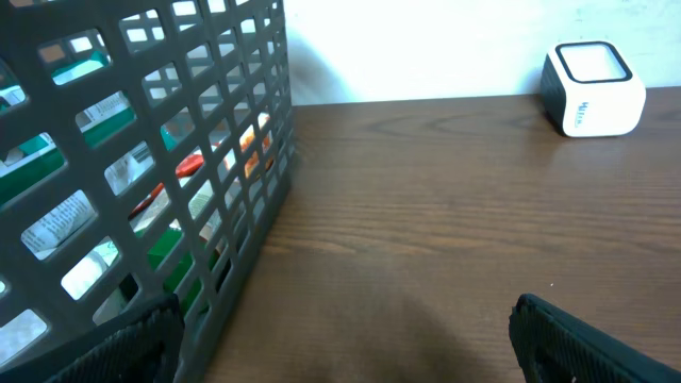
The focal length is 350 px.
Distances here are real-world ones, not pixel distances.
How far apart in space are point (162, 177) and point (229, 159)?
83 mm

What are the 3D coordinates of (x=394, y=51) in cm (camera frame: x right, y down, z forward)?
(8.0, -22.1, 54.3)

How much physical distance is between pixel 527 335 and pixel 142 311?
9.6 centimetres

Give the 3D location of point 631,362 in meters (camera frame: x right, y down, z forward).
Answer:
(0.051, 0.030, 0.061)

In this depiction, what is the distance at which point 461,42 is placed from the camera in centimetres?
52.3

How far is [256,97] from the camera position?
282 millimetres

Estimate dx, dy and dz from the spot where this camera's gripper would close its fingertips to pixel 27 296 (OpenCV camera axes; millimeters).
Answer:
(-97, -1, 11)

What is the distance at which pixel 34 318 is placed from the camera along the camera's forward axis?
4.69 inches

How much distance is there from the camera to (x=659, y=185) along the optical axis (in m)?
0.347

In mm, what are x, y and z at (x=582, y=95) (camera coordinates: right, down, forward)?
(285, -115, 408)

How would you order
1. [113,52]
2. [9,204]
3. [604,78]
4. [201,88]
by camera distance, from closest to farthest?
1. [9,204]
2. [113,52]
3. [201,88]
4. [604,78]

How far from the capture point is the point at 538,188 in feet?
1.192

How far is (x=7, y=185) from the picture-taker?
29.0 centimetres

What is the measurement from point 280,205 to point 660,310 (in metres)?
0.331

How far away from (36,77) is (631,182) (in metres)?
0.468

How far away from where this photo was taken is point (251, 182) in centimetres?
27.9

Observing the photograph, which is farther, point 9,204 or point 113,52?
point 113,52

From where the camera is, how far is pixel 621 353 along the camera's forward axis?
0.207 ft

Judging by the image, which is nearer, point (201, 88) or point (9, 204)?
point (9, 204)

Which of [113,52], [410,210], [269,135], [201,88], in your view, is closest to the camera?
[113,52]

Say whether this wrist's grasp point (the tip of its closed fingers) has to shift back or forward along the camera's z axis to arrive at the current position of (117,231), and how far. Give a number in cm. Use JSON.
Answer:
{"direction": "forward", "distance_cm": 4.4}

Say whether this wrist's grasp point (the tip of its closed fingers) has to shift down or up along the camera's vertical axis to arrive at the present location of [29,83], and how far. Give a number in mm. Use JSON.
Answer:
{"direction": "up", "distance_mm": 66}

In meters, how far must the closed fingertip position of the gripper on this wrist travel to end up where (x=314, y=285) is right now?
0.201

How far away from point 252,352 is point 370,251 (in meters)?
0.128

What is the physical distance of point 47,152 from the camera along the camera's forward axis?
0.320 meters

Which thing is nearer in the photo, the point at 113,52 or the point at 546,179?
the point at 113,52

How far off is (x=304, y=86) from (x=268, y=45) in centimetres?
29.3
